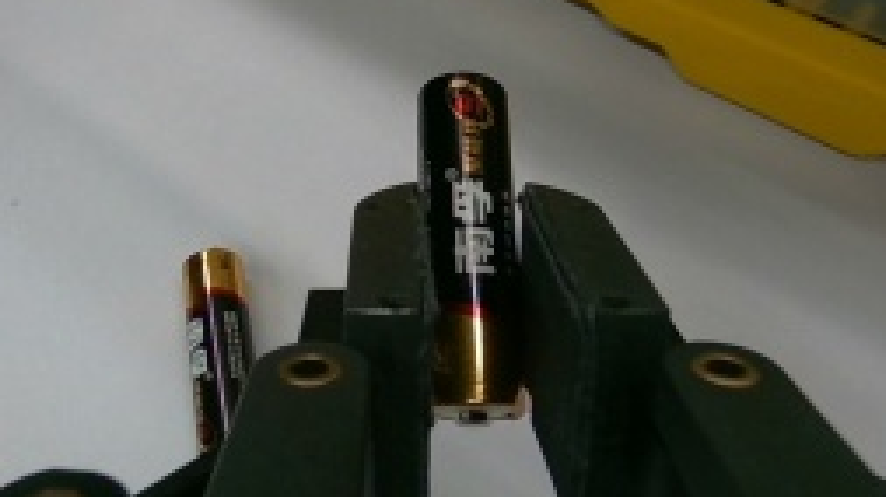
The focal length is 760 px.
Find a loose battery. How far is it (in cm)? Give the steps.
Pixel: (215, 344)
Edges: (192, 351), (251, 344)
Size in pixels = √((251 − 192)² + (351 − 344)²) = 59 px
Actual size ≈ 1.2 cm
Distance from the camera = focal length × actual size ÷ size in pixels = 760 × 1.2 ÷ 59 = 15.5 cm
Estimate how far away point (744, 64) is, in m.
0.198
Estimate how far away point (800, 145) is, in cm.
19.9
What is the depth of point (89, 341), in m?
0.177
